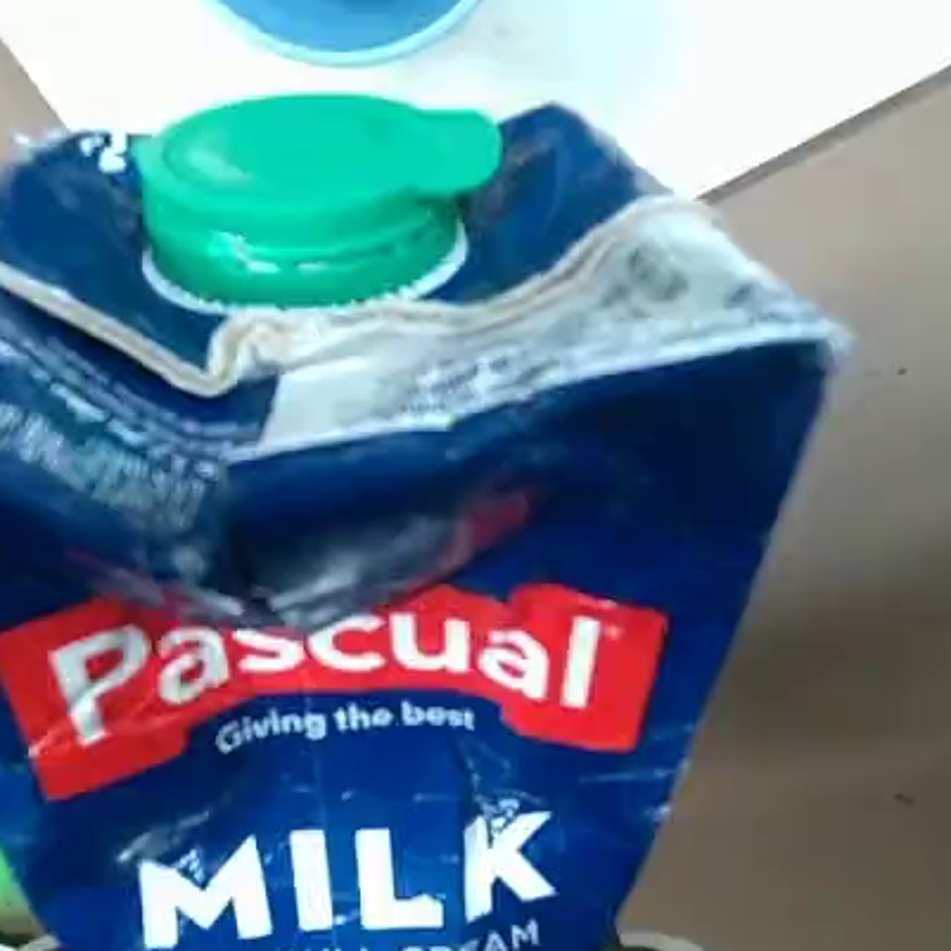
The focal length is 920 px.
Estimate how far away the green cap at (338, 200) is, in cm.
8.3
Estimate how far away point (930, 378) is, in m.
0.314
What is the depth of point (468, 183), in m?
0.083
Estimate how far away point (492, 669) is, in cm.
7.8
